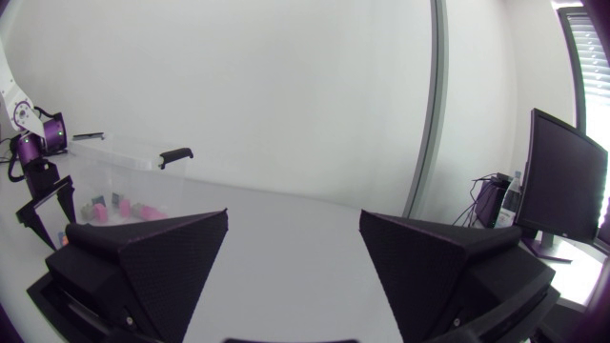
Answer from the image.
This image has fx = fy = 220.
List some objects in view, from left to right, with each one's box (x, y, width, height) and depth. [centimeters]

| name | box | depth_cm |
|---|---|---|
| pink block | [119, 199, 12, 19] | 27.9 |
| pink block | [141, 206, 26, 15] | 29.3 |

